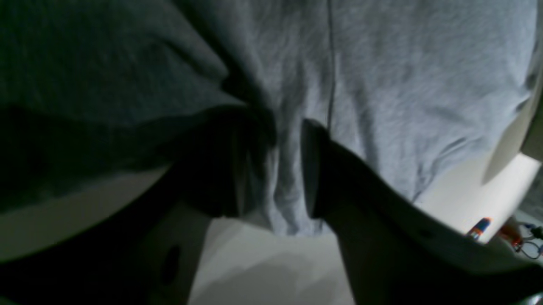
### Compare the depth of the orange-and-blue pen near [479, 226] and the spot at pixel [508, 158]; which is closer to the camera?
The spot at pixel [508, 158]

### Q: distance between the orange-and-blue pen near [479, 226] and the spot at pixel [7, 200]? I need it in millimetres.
682 mm

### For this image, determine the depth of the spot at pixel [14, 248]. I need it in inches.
3.4 in

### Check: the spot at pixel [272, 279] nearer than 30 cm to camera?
Yes

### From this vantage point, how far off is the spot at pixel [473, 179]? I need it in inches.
12.0 in

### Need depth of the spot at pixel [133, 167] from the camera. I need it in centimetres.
8.8 cm

